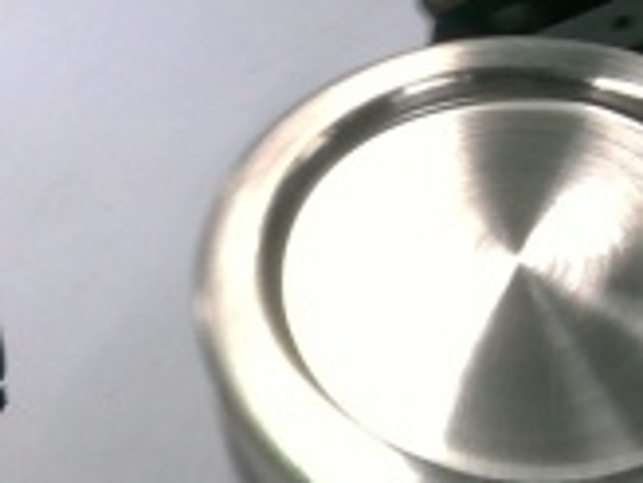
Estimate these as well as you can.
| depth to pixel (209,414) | 0.26 m |
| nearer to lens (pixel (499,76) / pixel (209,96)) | Pixel (499,76) |
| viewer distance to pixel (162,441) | 0.25 m |
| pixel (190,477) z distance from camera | 0.24 m |
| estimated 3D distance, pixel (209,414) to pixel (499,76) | 0.17 m |
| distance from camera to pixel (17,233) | 0.31 m |
